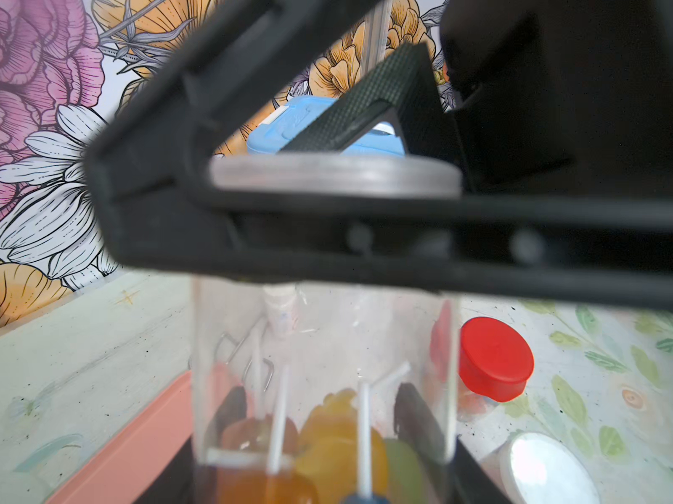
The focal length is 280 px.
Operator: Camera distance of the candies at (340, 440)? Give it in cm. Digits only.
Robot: 6.2
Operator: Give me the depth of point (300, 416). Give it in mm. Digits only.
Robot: 51
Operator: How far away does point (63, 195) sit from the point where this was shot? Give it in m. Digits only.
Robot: 0.384
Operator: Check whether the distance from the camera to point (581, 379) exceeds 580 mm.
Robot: No
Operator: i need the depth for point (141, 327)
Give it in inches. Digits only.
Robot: 15.4
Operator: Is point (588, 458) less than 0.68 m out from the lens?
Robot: Yes
